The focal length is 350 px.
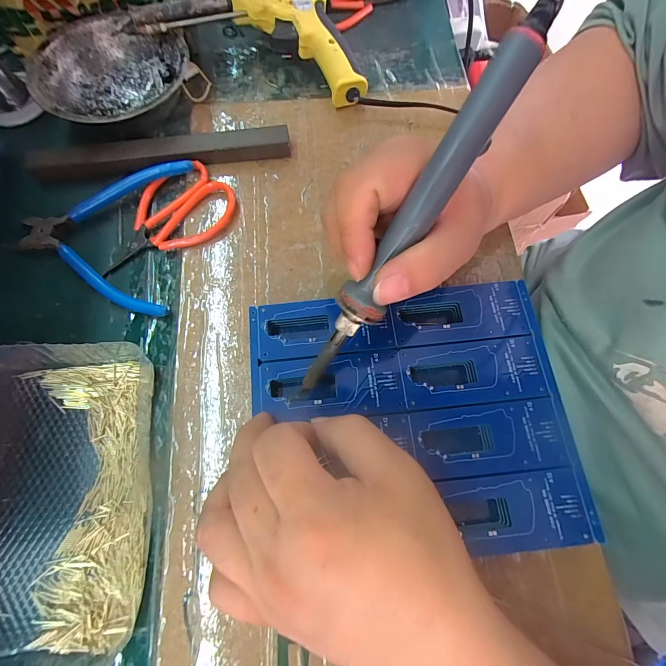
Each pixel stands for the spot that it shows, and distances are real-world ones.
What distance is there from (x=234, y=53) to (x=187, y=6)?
5.3 centimetres

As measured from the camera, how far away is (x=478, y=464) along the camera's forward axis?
20.9 cm

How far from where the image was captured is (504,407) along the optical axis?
0.721 feet

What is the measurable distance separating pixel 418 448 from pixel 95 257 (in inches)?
11.02

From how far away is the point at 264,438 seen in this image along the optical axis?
0.16 metres

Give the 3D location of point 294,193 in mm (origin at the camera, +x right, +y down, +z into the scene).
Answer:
(-32, -117, 293)

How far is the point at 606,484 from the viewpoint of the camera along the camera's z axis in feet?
0.78

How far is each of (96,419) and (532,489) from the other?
27.5cm

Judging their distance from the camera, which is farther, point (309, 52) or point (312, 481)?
point (309, 52)

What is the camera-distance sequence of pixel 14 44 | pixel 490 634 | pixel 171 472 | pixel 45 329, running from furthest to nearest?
pixel 14 44, pixel 45 329, pixel 171 472, pixel 490 634

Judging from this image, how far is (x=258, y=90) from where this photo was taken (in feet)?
1.09

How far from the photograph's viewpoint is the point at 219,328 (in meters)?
0.26

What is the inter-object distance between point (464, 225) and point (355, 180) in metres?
0.06

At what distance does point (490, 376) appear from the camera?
22.5 cm

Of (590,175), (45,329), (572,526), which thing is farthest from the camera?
(590,175)

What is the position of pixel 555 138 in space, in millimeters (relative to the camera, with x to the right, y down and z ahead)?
(159, -138, 250)

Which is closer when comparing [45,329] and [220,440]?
[220,440]

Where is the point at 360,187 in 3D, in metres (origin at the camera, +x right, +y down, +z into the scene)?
(0.013, -0.066, 0.159)

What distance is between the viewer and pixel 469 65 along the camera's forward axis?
1.459 ft

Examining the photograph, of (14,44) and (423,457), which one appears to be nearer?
(423,457)

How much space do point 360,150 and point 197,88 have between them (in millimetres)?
170

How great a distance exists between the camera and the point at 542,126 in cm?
24.3

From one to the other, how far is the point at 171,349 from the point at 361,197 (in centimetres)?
17.7
